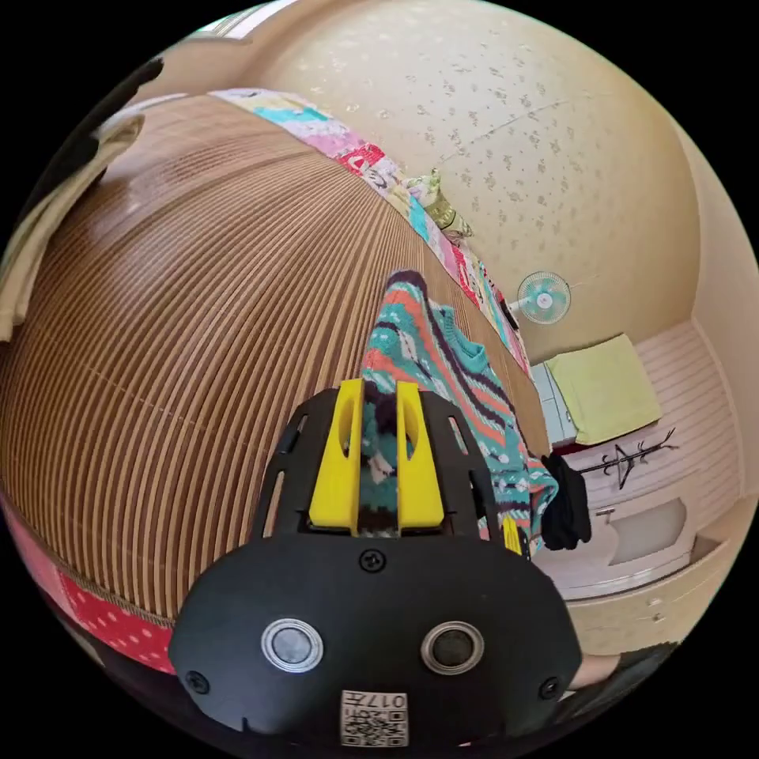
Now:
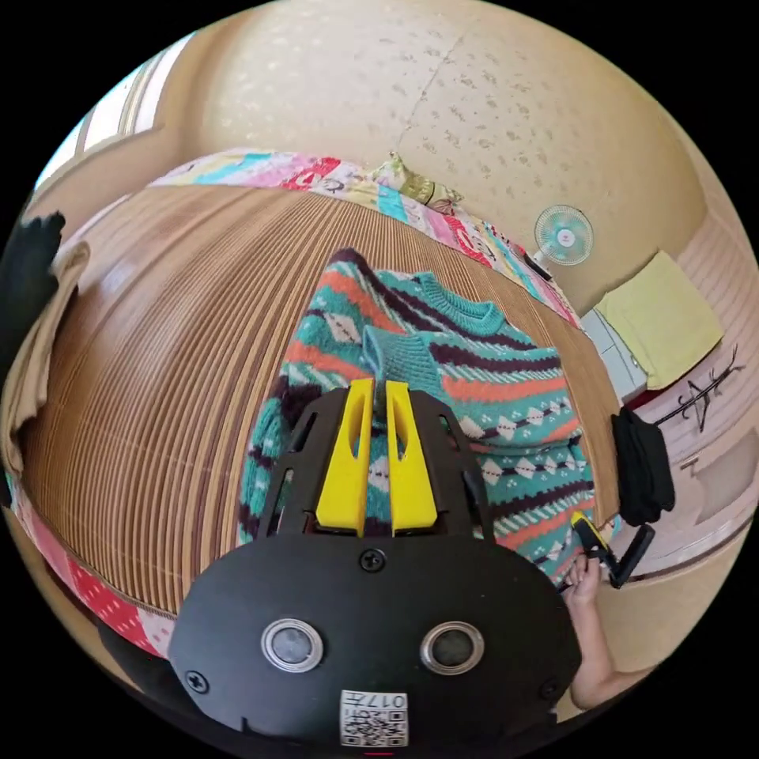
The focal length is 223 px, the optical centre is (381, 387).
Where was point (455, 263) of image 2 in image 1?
[456, 297]
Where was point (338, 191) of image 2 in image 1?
[382, 189]
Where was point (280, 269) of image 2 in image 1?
[343, 256]
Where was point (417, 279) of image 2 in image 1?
[443, 312]
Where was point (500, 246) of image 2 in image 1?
[486, 288]
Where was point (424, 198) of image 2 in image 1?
[442, 223]
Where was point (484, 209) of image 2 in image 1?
[484, 251]
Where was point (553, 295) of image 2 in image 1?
[516, 344]
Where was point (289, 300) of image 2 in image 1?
[353, 293]
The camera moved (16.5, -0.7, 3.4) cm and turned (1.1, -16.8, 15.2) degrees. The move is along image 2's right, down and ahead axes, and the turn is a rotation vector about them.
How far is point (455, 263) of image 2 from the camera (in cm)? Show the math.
Same point in image 1: (456, 297)
Lens distortion: too large to triangulate
Estimated depth ≈ 67.5 cm
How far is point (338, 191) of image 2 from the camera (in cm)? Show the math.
Same point in image 1: (382, 189)
Lens distortion: too large to triangulate
Estimated depth ≈ 67.2 cm
